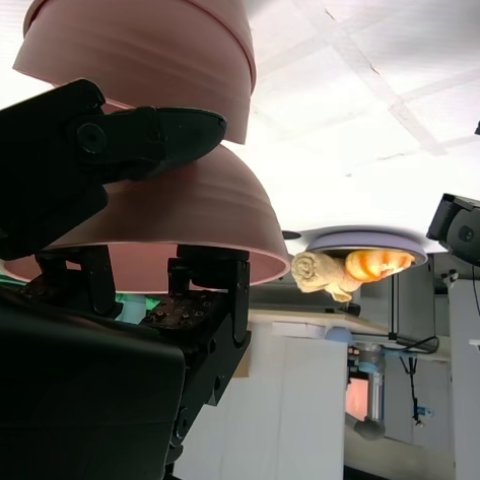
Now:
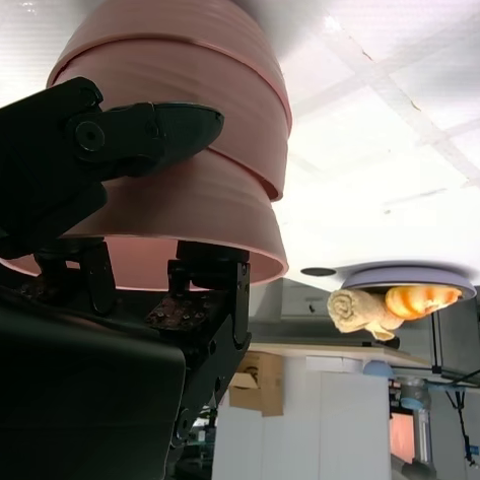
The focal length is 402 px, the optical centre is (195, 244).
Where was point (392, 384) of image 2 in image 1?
[352, 351]
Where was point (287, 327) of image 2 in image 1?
[256, 293]
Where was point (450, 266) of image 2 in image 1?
[404, 232]
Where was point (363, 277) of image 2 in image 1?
[326, 241]
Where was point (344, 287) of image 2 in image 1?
[308, 250]
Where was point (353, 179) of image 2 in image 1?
[317, 140]
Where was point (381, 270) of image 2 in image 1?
[342, 234]
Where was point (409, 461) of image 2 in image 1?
[361, 419]
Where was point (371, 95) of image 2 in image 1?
[334, 56]
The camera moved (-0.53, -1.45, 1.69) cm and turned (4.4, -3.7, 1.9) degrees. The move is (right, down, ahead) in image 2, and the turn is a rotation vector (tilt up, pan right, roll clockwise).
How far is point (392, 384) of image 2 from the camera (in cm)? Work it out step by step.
Same point in image 1: (352, 351)
Lens distortion: small
Corrected for the turn = (352, 351) rotated by (-4.4, 3.7, -1.9) degrees = (391, 382)
Parallax in y = 382 − 384 = -2 px, too small to triangulate
Depth ≈ 211.9 cm
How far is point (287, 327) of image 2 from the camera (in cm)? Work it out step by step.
Same point in image 1: (256, 293)
Lens distortion: small
Corrected for the turn = (256, 293) rotated by (-4.4, 3.7, -1.9) degrees = (286, 323)
Parallax in y = 323 − 327 = -4 px, too small to triangulate
Depth ≈ 200.3 cm
